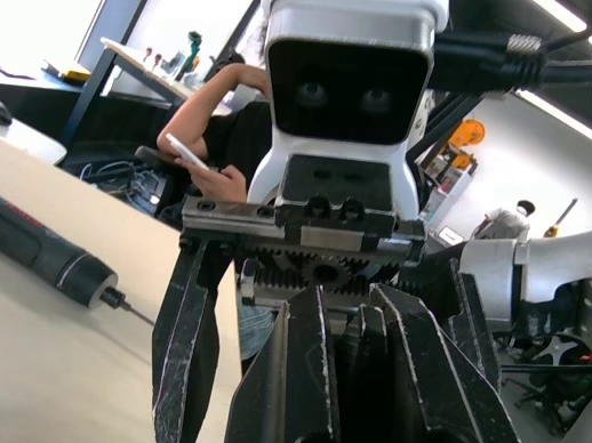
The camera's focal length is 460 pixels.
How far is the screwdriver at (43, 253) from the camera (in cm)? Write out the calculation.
True span ~ 3.6 cm
Edges: (32, 271), (56, 234)
Span in the image = sqrt((56 - 32)**2 + (271 - 234)**2) = 44 px
Depth = focal length * true span / span in the image = 460 * 3.6 / 44 = 37.6 cm
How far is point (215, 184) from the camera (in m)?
0.958
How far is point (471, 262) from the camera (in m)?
0.336
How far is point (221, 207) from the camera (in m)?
0.143
